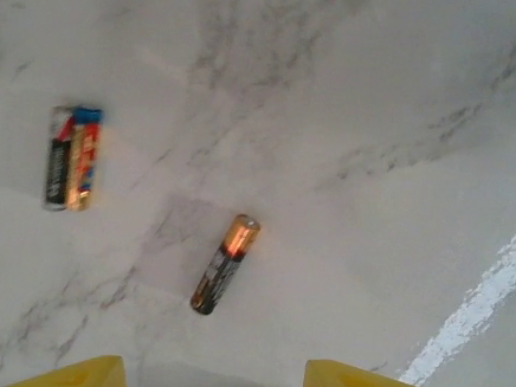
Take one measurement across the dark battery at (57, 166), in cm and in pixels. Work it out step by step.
Real size ≈ 4.4 cm
Edge pixels: (54, 210), (63, 105)
Size in pixels = √((63 − 54)² + (210 − 105)²) = 105 px
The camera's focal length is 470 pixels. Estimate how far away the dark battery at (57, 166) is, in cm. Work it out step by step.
Distance from the camera = focal length × real size / size in pixels = 470 × 4.4 / 105 = 19.7 cm
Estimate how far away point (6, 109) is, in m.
0.198
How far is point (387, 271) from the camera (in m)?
0.162
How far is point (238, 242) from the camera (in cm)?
16.8
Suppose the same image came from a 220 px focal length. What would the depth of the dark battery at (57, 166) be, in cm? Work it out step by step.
Distance from the camera = focal length × real size / size in pixels = 220 × 4.4 / 105 = 9.2 cm
